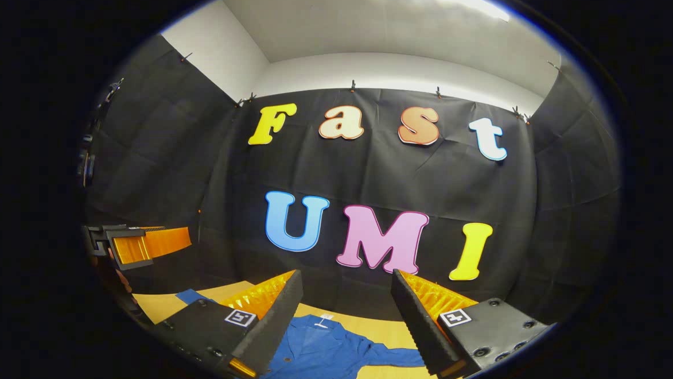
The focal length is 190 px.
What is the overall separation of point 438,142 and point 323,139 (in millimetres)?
568

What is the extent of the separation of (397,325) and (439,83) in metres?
1.59

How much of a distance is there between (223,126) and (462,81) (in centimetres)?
162.9

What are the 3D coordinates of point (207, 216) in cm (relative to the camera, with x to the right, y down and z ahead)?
(-69.7, 15.9, 79.6)

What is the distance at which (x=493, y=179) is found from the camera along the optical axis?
24.98 inches

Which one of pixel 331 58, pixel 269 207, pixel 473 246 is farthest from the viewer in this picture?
pixel 331 58

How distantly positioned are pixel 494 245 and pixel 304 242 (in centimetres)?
90.7

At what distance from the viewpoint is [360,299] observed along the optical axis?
0.68m

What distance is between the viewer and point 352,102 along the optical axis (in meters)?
0.92

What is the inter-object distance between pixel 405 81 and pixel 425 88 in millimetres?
146

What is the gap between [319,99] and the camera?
97.8 cm

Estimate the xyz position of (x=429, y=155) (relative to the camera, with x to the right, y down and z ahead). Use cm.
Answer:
(42.2, -18.0, 74.7)

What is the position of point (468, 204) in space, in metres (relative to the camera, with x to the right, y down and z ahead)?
(0.578, 0.069, 0.650)

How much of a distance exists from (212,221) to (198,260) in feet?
0.90

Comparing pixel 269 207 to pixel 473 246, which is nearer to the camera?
pixel 473 246

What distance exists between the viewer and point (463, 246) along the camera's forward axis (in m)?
0.61

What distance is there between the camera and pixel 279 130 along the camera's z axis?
974 millimetres

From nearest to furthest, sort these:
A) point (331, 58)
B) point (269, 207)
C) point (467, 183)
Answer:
point (467, 183) → point (269, 207) → point (331, 58)

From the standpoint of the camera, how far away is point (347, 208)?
785 millimetres

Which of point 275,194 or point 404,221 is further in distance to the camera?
point 275,194

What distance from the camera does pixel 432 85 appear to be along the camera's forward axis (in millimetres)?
886

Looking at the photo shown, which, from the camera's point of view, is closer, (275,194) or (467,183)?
(467,183)

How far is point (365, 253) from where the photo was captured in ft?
2.35
